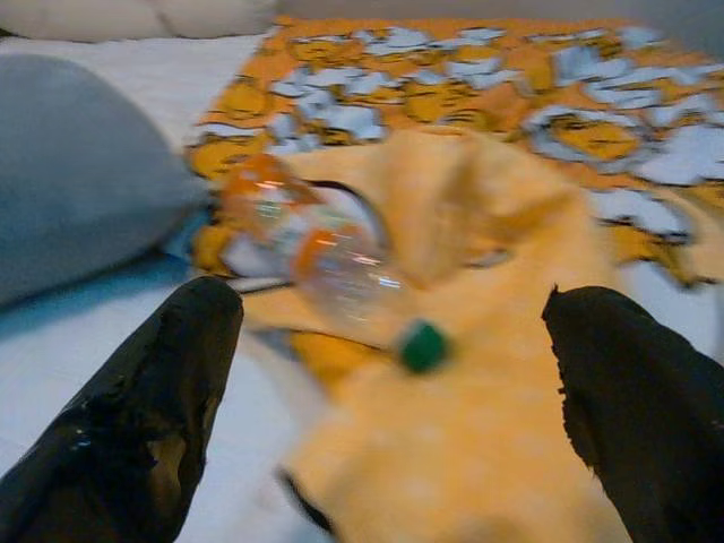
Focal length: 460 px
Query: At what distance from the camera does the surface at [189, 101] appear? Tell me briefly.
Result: 709 mm.
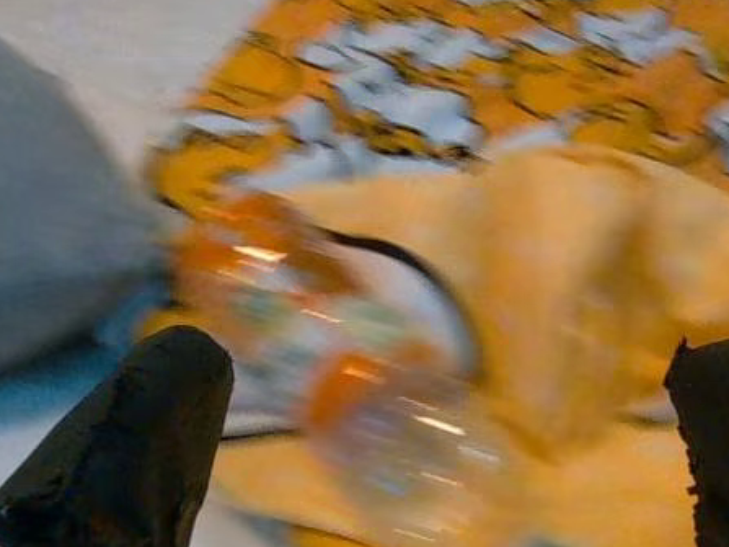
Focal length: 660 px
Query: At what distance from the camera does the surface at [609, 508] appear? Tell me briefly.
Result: 202 mm.
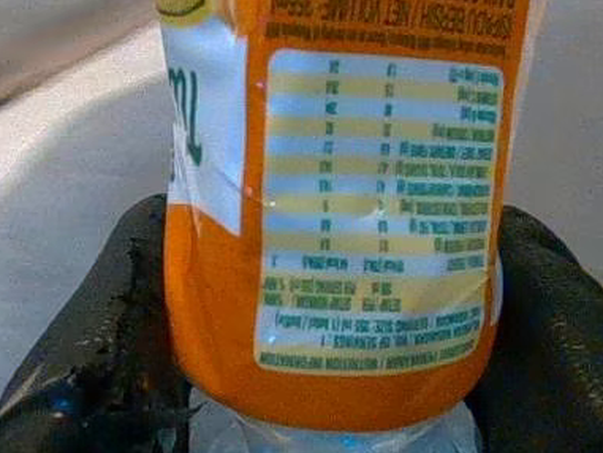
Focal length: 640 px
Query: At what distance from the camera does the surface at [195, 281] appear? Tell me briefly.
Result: 63 mm.
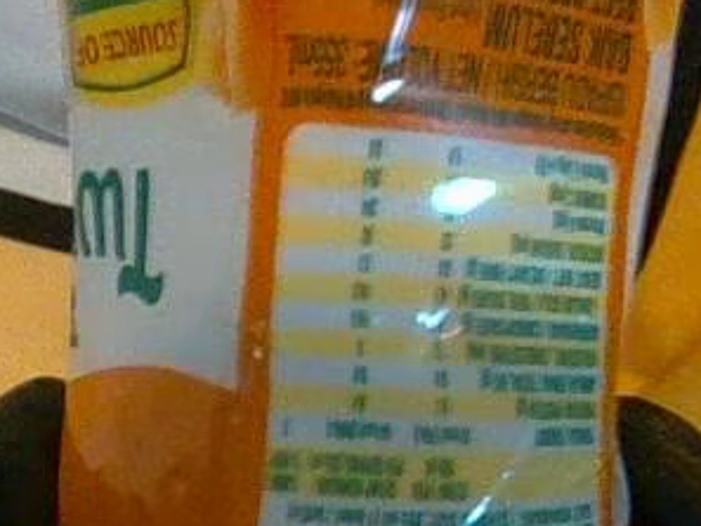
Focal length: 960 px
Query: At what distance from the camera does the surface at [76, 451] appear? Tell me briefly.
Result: 66 mm.
